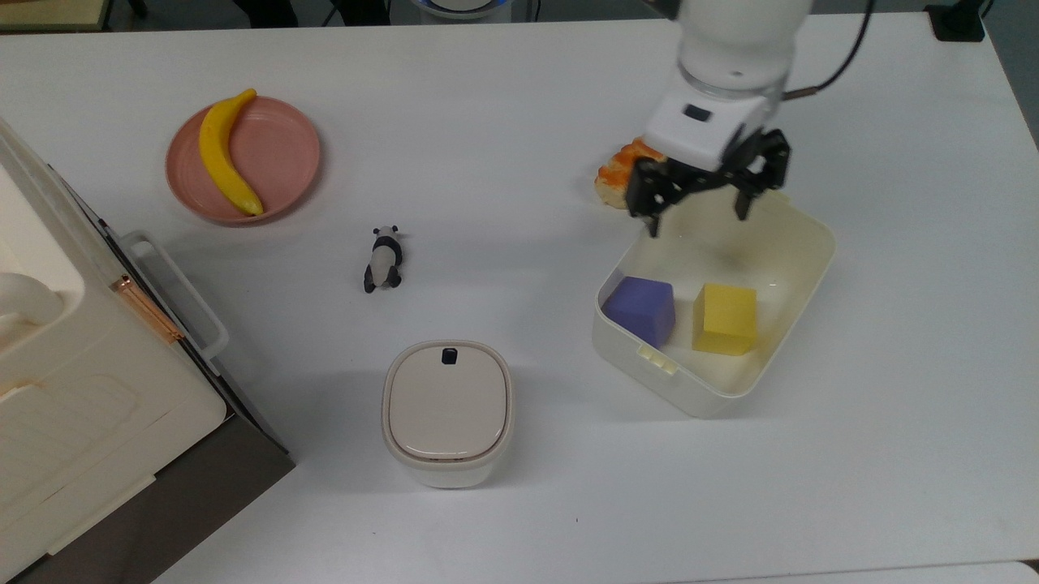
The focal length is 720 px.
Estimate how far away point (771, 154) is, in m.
0.672
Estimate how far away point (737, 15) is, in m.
0.488
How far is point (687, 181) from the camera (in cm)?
66.9
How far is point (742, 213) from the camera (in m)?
0.737
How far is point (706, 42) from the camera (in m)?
0.524
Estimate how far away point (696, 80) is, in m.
0.552
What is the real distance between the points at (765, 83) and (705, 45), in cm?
5.6
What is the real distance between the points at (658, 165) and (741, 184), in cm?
8.5
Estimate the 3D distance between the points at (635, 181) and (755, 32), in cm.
20.4
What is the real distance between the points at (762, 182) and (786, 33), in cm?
22.0
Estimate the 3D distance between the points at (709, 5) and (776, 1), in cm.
4.3
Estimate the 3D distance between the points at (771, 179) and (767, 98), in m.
0.152
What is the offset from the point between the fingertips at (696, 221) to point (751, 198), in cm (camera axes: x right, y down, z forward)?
4.6, -1.9, -3.4
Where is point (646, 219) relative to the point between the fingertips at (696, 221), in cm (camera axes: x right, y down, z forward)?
-5.6, 0.1, -2.7
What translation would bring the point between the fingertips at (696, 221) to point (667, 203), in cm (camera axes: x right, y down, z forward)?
-4.1, -1.1, -5.6
